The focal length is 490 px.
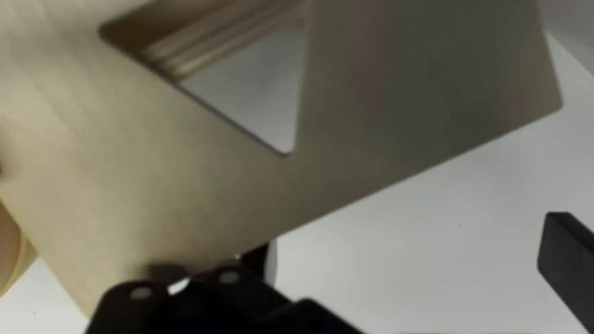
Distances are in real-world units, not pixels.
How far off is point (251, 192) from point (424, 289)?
0.191 m

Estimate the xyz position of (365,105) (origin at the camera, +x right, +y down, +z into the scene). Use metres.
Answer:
(0.016, -0.015, 0.117)

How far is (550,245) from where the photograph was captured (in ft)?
0.494

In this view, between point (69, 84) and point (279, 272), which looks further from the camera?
point (279, 272)

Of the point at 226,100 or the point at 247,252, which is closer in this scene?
the point at 247,252

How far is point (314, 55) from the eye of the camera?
0.369 feet

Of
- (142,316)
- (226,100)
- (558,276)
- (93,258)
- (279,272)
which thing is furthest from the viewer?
(279,272)

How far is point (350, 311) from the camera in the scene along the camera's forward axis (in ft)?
0.922

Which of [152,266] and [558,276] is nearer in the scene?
[152,266]

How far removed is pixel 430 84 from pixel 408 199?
0.502ft

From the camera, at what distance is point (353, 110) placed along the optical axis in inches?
4.59

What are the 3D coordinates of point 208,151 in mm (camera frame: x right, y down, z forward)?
(-21, -4, 116)

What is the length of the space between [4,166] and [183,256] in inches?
1.80

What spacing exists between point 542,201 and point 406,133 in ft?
0.602

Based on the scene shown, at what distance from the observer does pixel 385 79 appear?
0.379 ft

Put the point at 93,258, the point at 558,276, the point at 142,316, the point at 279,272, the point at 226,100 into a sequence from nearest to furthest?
the point at 142,316
the point at 93,258
the point at 558,276
the point at 226,100
the point at 279,272

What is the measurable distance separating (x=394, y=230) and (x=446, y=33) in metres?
0.168

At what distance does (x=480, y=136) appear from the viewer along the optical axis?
122mm

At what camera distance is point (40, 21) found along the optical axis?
0.106 metres

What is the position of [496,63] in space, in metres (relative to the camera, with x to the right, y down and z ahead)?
(0.048, -0.025, 0.118)

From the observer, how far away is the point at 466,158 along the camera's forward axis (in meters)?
0.257

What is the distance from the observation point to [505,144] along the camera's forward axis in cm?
25.5

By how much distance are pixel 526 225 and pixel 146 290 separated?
228mm
